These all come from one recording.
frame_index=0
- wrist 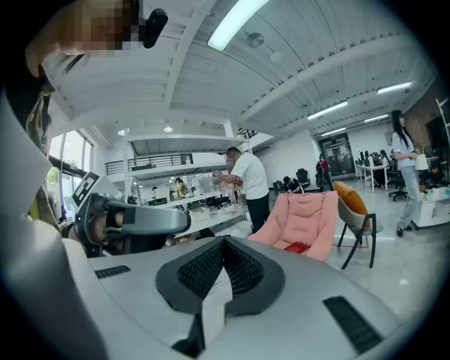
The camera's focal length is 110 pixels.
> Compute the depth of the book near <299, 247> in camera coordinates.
0.71 meters
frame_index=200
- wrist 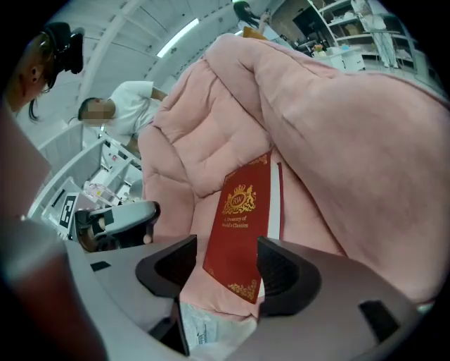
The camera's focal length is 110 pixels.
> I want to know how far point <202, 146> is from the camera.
0.41 meters
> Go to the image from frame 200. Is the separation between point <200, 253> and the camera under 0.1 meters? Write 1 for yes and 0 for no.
0
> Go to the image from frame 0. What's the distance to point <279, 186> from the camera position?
4.85 meters
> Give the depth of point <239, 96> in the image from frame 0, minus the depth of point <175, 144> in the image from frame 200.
1.53 meters
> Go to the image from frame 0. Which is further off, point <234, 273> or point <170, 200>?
point <170, 200>
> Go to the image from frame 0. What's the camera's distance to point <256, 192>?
1.42 meters
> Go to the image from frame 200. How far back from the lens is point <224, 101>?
0.32 meters
